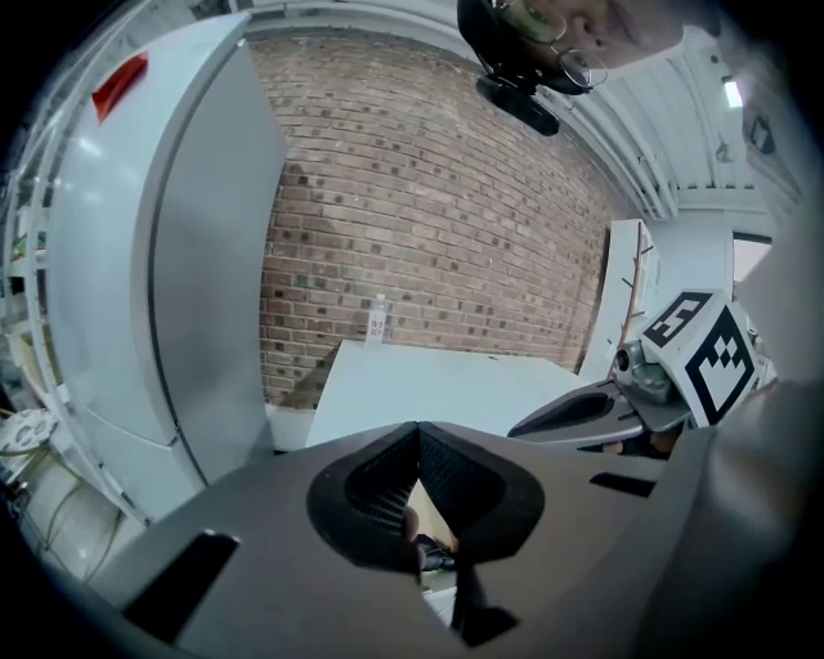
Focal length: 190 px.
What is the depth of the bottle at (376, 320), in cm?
71.2
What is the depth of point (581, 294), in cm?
115.1
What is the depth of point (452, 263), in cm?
84.2
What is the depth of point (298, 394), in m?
0.81
